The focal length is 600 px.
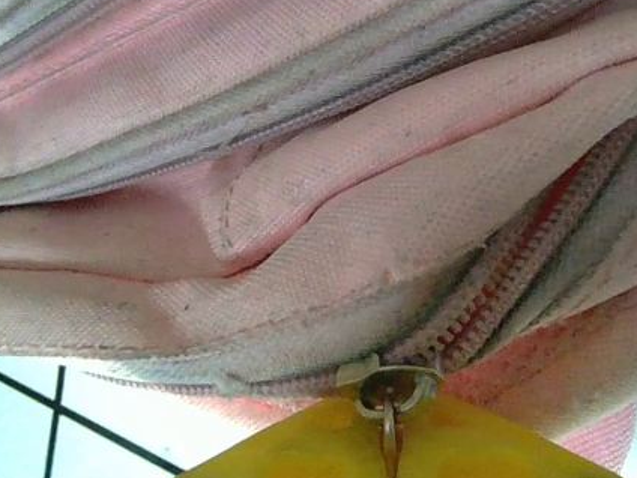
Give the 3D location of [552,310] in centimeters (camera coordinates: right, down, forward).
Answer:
(3.9, 1.2, 9.5)

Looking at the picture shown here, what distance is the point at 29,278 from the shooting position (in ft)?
0.397

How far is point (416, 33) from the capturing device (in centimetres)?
8.6

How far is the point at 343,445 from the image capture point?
75 mm

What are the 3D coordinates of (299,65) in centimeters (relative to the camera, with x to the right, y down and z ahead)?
(-0.3, -2.7, 9.3)

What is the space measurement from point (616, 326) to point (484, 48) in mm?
56

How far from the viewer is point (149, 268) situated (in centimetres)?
11.0

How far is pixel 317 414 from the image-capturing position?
0.083 metres

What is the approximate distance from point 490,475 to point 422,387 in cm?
1.7

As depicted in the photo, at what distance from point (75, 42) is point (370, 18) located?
2.54 inches

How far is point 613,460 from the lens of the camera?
0.137m

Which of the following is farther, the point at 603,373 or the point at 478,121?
the point at 603,373

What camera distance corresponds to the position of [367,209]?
3.33 inches

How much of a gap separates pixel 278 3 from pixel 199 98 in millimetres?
21

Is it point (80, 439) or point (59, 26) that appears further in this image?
point (80, 439)

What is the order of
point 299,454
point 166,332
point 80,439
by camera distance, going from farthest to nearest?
point 80,439, point 166,332, point 299,454

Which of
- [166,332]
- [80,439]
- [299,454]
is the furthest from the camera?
[80,439]

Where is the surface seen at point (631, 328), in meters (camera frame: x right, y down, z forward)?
(0.056, 0.016, 0.101)

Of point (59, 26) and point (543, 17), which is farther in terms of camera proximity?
point (59, 26)

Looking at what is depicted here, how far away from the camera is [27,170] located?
128mm

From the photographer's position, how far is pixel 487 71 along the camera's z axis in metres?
0.081

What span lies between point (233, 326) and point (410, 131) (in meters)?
0.039

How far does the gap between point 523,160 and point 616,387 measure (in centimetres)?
5.4
